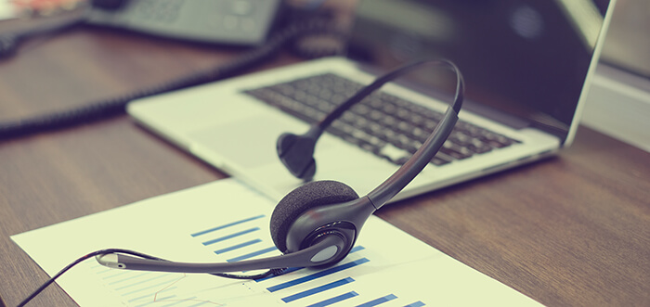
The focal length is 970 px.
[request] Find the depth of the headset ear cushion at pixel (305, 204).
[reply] It's roughly 57.4 cm from the lens.
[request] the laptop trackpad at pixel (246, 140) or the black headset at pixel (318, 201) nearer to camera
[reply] Should be the black headset.
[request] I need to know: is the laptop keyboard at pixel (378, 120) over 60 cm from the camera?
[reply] yep
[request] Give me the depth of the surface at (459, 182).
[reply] Around 70.2 cm.
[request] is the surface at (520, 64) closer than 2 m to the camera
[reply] yep
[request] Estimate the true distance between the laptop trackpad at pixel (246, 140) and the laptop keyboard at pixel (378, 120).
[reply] 10.9 cm or so.
